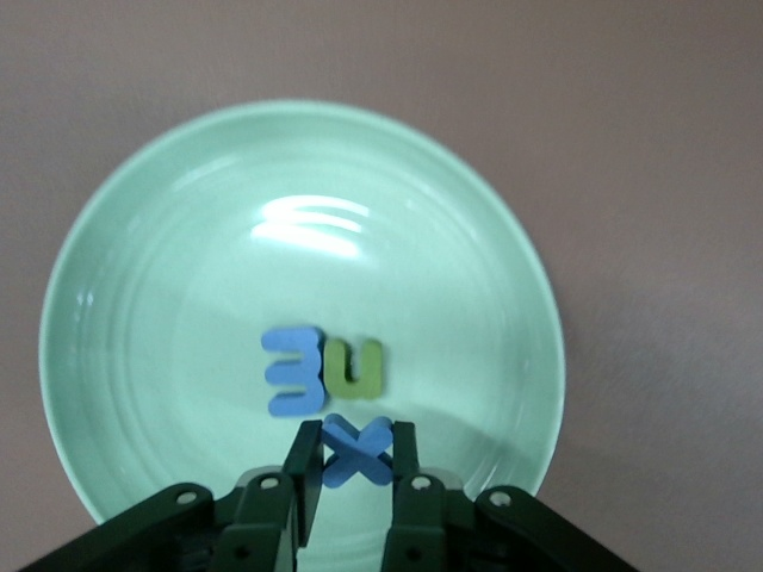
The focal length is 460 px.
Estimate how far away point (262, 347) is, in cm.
18.8
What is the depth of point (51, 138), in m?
0.200
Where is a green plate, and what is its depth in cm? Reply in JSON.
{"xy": [271, 215], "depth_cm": 18.8}
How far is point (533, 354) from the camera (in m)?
0.171
